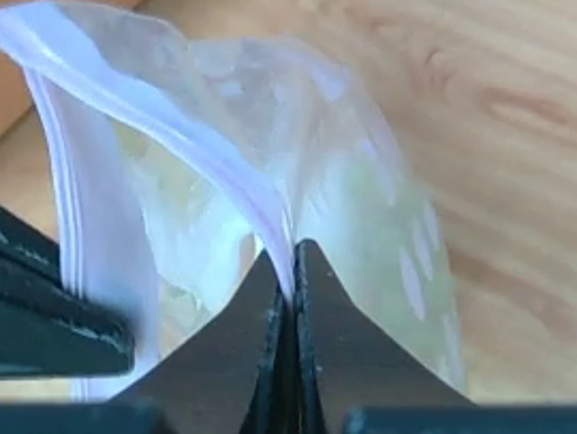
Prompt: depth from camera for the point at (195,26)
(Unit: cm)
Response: about 53.4 centimetres

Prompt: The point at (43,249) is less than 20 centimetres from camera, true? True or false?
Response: true

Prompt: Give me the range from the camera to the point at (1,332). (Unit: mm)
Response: about 126 millimetres

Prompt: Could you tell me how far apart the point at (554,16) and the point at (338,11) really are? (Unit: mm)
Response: about 130 millimetres

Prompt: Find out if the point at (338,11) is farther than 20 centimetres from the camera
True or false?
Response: true

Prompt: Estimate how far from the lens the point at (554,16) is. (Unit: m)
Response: about 0.474 metres

